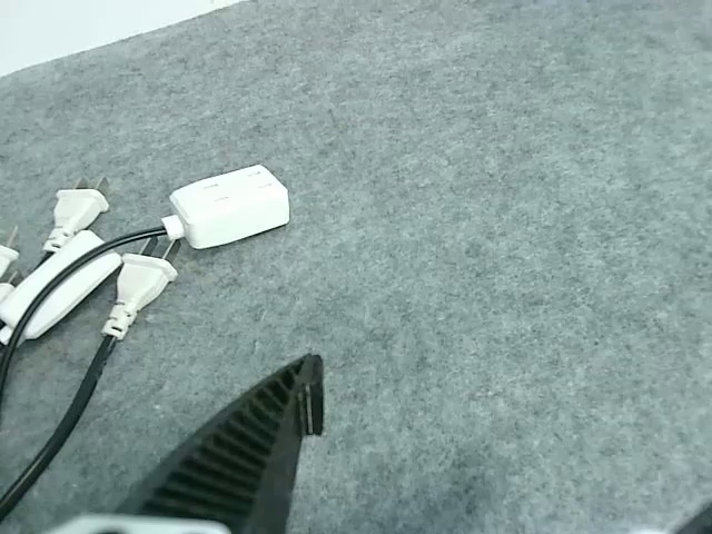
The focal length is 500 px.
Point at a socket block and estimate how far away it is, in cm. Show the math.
Location: (230, 205)
Opposite edges: (165, 224), (286, 192)
Span in the image = sqrt((286 - 165)^2 + (224 - 192)^2) = 125 px
True span: about 5.5 cm
Distance from the camera = focal length * true span / span in the image = 500 * 5.5 / 125 = 22.0 cm
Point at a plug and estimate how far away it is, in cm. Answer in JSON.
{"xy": [139, 284], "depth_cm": 22.2}
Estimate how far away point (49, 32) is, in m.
0.357
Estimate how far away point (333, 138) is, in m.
0.278
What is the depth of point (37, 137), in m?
0.307
